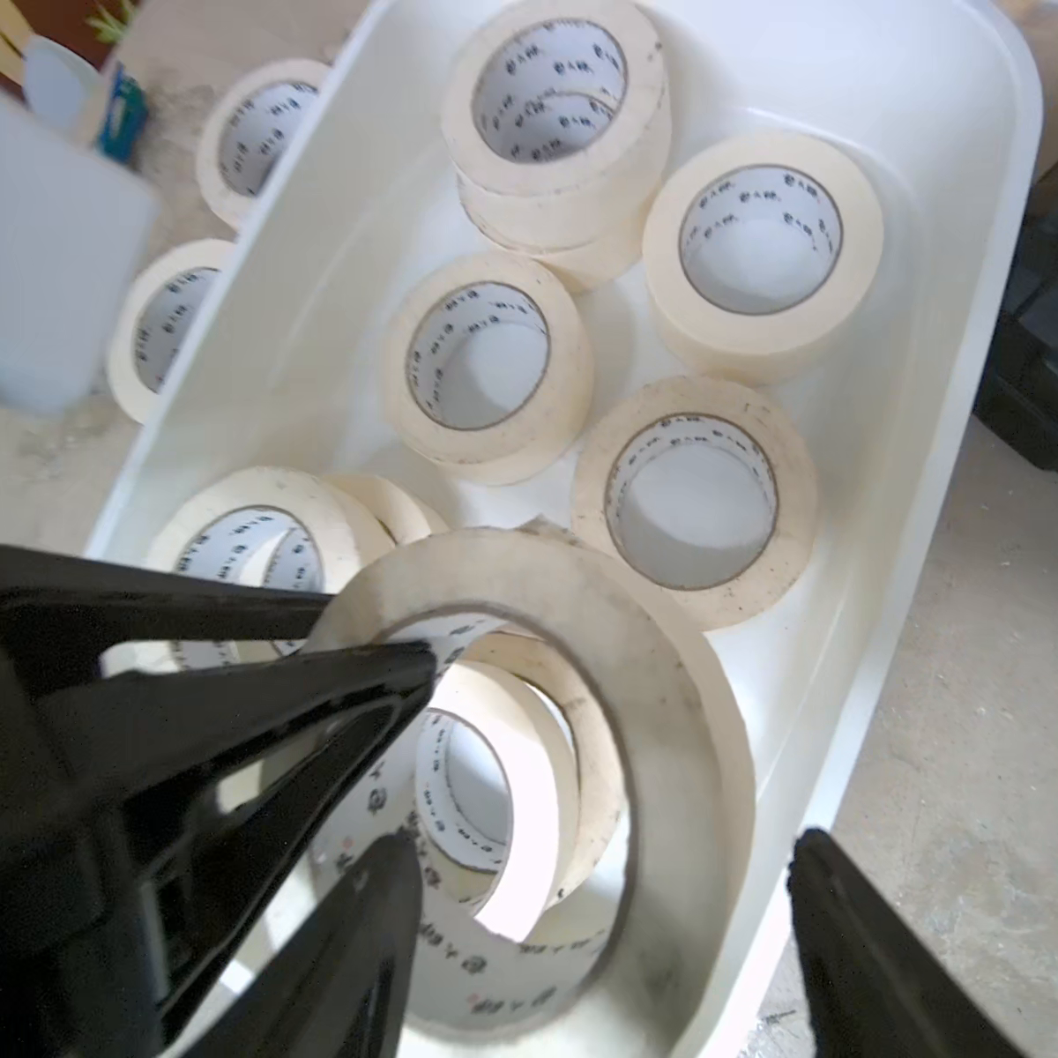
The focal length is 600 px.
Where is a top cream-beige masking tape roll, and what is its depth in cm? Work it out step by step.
Pixel: (684, 416)
Endpoints: (605, 416), (806, 565)
Size in the image = √((806 - 605)² + (565 - 416)²) = 250 px
Actual size ≈ 11.5 cm
Depth = focal length · actual size / size in the image = 600 · 11.5 / 250 = 27.6 cm
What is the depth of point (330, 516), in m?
0.270
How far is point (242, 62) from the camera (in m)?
0.448
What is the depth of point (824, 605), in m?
0.275
